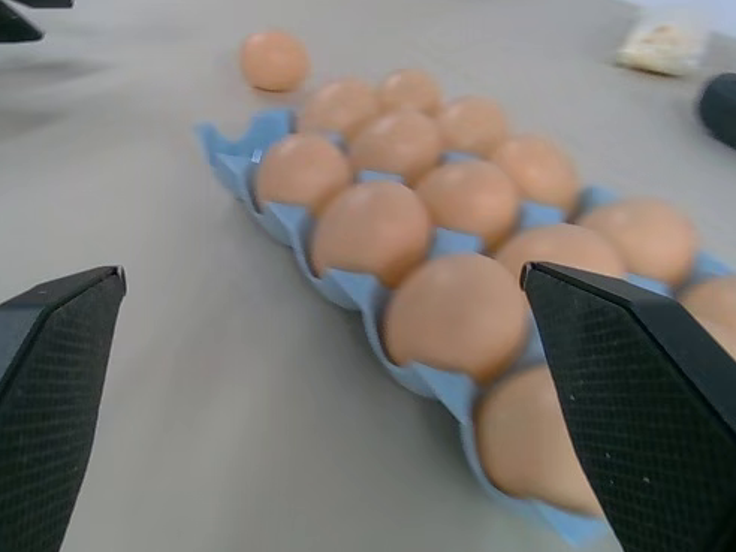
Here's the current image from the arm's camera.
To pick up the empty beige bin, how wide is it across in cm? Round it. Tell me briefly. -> I don't see the empty beige bin anywhere in the frame.
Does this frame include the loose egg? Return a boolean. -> true
